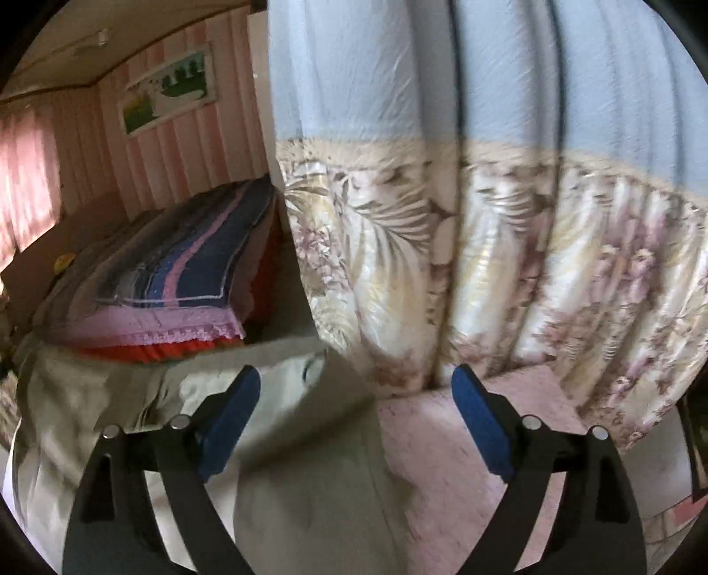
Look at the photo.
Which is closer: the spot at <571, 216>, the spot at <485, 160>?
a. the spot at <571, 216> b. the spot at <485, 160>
b
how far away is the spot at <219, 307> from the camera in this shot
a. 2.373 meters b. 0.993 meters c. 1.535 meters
b
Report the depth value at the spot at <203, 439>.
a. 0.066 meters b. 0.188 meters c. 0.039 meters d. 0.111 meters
a
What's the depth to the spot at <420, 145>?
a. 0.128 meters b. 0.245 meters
a
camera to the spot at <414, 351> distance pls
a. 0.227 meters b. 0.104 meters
a
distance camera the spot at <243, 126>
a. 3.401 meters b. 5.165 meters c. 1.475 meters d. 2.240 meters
d
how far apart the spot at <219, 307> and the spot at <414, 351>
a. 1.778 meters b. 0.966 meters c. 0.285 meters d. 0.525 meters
b
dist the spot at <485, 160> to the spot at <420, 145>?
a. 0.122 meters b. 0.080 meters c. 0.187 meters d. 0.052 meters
d
